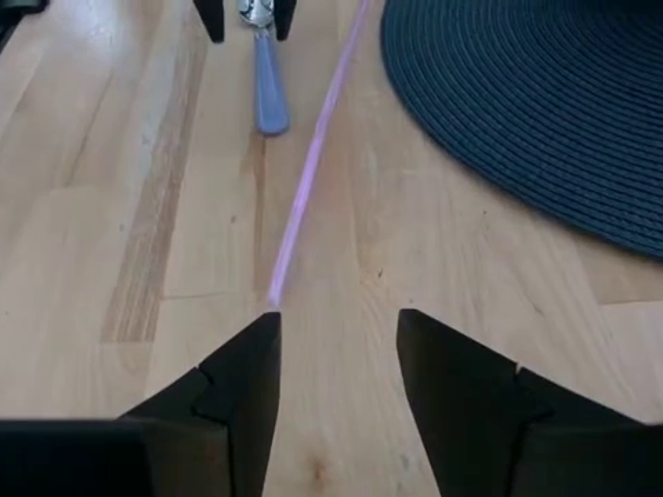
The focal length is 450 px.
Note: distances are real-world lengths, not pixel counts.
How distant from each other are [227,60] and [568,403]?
302 millimetres

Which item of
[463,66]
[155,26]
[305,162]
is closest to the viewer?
[305,162]

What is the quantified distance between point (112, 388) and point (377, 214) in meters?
0.146

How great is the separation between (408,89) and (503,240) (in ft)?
0.364

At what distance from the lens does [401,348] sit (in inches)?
4.08

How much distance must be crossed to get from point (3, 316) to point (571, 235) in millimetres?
274

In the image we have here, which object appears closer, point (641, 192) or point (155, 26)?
point (641, 192)

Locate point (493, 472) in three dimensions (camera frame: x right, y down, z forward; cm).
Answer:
(2.3, 3.2, 6.6)

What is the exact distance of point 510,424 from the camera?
62 millimetres

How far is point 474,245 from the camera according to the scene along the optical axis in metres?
0.208

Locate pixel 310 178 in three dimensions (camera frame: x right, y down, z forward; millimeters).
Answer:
(-12, -37, 239)

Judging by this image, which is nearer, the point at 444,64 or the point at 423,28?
the point at 444,64

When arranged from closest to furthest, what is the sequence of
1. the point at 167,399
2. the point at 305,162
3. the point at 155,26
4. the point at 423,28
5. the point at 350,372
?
the point at 167,399 < the point at 350,372 < the point at 305,162 < the point at 423,28 < the point at 155,26

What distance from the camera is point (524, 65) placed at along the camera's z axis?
0.265 meters

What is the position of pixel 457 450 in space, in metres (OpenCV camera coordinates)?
(0.021, 0.034, 0.077)

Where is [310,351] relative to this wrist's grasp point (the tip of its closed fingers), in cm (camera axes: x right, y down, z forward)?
(-1.0, 2.5, 7.8)

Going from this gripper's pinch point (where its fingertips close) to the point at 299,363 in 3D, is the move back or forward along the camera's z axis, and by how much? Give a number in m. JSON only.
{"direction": "forward", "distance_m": 0.076}

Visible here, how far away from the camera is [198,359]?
0.622 feet

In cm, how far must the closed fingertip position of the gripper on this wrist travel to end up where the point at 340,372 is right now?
7.9

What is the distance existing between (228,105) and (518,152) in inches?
6.70

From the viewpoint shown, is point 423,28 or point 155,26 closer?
point 423,28

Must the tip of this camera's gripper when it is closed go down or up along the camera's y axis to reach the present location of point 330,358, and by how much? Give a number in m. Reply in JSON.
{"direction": "down", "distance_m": 0.027}

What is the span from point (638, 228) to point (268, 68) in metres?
0.224

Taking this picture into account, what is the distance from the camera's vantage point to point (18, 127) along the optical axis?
0.951 feet

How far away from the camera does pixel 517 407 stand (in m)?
0.062

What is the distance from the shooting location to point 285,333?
193 mm

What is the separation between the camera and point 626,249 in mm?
199
